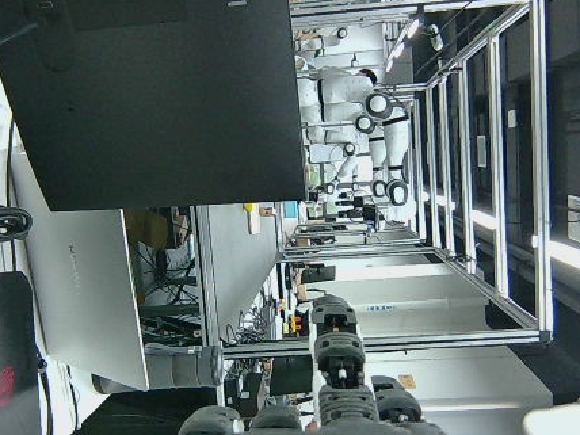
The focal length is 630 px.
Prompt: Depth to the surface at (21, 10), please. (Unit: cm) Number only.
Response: 64.9

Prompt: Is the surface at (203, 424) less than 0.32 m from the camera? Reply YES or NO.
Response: YES

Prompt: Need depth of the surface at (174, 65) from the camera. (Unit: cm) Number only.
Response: 65.9

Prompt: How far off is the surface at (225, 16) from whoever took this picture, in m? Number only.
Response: 0.631

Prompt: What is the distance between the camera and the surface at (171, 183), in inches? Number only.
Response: 28.7

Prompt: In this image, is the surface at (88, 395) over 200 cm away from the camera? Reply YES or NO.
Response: NO

